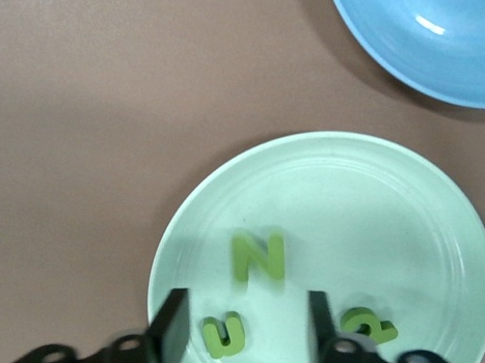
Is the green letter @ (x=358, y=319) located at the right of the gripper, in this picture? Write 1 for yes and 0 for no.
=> 1
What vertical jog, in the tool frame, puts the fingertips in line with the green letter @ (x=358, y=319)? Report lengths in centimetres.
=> 3cm down
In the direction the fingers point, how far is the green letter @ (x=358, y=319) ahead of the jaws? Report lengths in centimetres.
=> around 7cm
